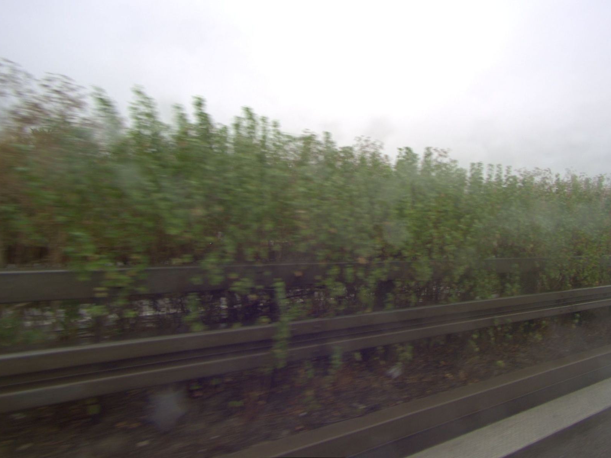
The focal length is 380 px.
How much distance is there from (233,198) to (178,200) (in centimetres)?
41

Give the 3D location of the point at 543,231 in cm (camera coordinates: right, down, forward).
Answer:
(297, 3, 464)

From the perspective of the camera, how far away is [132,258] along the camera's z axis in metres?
2.60

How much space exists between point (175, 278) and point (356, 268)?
1.41 metres

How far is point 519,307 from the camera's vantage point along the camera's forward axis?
4.54 m

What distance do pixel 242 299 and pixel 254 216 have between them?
0.71 meters

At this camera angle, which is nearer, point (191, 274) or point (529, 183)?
point (191, 274)

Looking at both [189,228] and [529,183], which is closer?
[189,228]

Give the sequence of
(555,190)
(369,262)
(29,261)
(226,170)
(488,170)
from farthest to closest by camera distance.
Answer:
(555,190) > (488,170) > (29,261) > (369,262) > (226,170)

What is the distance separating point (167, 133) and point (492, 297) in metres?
3.80

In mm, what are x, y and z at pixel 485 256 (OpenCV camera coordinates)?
(2063, 300, 4279)

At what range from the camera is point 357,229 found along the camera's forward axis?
2.92m

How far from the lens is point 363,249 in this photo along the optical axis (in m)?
2.98

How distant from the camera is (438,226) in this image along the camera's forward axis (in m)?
3.57

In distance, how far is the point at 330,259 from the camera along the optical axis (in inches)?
119

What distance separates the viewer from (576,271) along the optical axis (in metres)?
4.95

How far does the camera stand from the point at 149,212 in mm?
2566

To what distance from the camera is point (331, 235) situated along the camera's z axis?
9.71ft

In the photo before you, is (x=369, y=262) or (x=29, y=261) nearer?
(x=369, y=262)

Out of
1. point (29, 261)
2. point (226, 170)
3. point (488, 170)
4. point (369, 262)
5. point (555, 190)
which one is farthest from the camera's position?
point (555, 190)

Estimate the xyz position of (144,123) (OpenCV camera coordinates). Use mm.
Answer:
(-1069, -676, 2516)

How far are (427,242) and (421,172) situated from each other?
68 cm

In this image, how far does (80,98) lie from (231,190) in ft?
4.50
